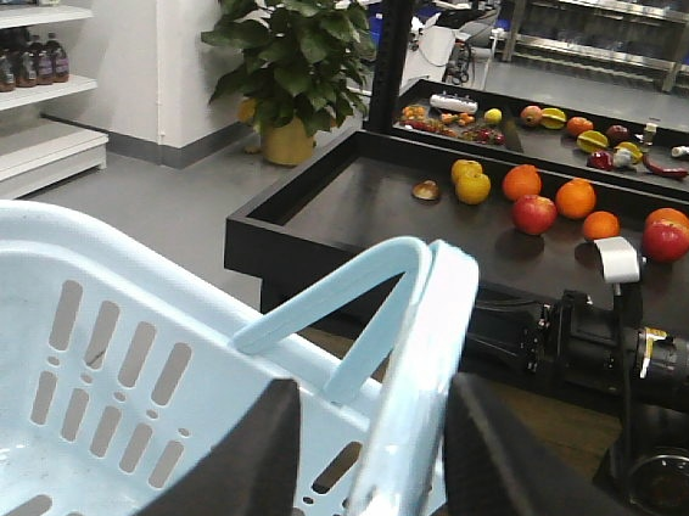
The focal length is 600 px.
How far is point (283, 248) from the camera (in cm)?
100.6
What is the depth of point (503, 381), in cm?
107.4
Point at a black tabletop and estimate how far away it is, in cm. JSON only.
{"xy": [367, 201], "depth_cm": 134.6}
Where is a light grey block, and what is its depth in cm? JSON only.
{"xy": [620, 258], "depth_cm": 43.5}
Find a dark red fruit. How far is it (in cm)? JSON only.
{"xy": [617, 133], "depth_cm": 203.1}
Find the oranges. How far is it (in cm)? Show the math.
Position in the image: (575, 198)
Edges: (575, 178), (575, 219)
Apparent size = 219 - 178 = 41 px
True size ≈ 9.9 cm
Distance from the camera = focal length · true size / apparent size = 600 · 9.9 / 41 = 144.9 cm
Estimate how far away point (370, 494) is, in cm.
9.5
